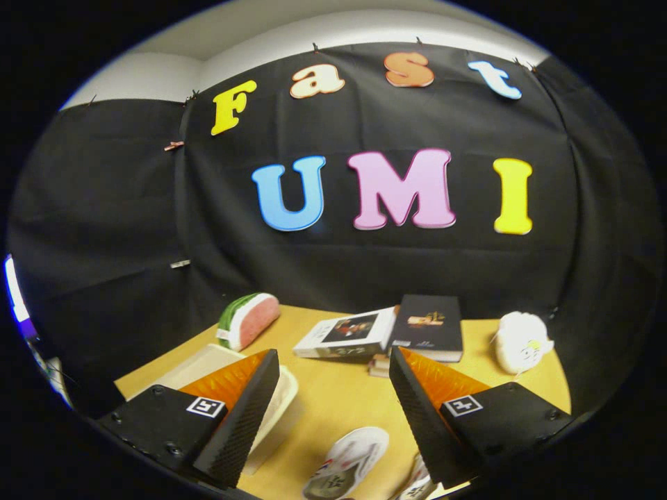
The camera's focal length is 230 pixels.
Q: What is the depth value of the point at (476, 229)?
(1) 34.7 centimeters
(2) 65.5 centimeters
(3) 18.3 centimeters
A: 2
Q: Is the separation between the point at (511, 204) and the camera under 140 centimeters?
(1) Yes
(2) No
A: 1
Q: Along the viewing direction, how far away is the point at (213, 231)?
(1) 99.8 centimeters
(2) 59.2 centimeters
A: 1
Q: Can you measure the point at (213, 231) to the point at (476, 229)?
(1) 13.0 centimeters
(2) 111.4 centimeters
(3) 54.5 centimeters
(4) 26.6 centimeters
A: 2
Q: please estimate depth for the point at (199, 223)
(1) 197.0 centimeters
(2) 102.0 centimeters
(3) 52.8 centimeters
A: 2
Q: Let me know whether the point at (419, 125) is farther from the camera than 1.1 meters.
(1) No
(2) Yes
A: 1
